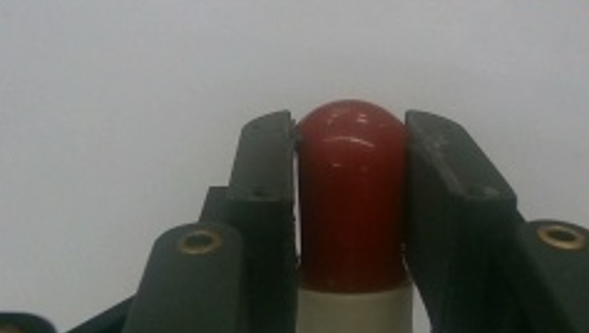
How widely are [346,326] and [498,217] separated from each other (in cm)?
3.5

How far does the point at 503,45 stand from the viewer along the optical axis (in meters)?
0.274

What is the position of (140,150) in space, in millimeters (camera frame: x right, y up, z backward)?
(-71, 8, -252)

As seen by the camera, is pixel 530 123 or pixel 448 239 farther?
pixel 530 123

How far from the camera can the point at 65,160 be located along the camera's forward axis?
0.251 m

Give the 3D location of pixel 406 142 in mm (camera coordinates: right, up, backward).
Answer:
(21, 4, -99)

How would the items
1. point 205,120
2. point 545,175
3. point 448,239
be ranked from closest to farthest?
point 448,239 < point 545,175 < point 205,120

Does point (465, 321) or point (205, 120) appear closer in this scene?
point (465, 321)

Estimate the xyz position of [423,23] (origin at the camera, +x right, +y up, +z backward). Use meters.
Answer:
(0.069, 0.076, -0.283)

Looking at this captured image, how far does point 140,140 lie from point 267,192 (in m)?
0.187

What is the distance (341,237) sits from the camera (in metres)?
0.096

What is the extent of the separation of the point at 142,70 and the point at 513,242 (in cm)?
23.6

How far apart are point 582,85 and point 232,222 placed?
0.786ft

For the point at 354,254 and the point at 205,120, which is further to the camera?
the point at 205,120

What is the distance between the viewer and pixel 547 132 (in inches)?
9.71

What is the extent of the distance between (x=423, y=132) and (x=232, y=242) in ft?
0.138

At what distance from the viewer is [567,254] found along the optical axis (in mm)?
69

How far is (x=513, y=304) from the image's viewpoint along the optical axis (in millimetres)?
74

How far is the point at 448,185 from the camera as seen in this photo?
7.9 centimetres

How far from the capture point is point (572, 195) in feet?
0.757

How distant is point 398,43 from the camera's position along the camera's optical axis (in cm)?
27.8

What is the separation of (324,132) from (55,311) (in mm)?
168

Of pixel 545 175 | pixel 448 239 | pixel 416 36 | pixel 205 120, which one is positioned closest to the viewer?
pixel 448 239
